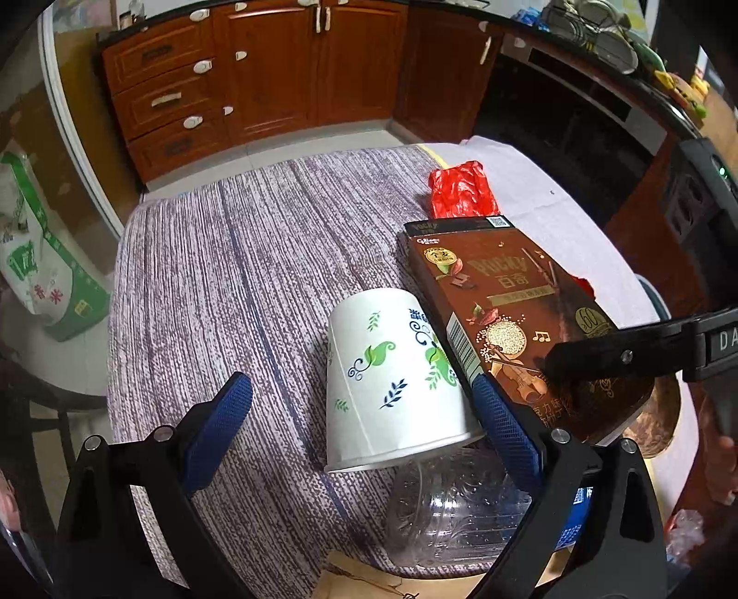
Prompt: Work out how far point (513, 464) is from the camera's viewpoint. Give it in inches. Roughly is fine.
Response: approx. 3 in

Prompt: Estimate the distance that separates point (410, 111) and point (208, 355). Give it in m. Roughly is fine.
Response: approx. 1.35 m

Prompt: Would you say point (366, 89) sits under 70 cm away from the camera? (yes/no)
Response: no

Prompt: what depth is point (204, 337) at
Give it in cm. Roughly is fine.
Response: approx. 17 cm

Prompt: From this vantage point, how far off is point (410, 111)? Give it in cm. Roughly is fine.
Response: approx. 110 cm

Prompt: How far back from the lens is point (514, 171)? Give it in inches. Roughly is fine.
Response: approx. 13 in

